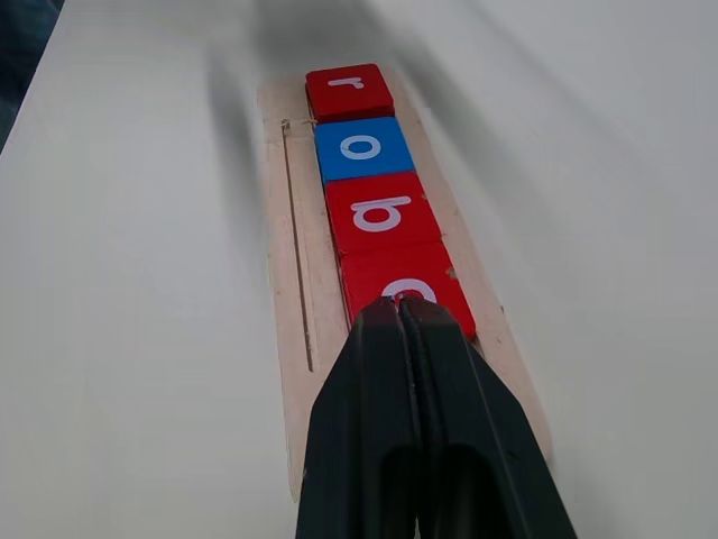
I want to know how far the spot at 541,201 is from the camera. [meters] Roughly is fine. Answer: 0.16 meters or so.
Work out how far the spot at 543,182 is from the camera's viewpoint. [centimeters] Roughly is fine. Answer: Around 16 centimeters.
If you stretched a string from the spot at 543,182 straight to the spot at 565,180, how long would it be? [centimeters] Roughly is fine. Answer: ~1 centimeter
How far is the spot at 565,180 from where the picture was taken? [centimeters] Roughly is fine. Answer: Around 16 centimeters.
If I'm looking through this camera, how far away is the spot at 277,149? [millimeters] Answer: Somewhere near 163 millimeters.
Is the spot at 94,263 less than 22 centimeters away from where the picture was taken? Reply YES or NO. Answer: YES
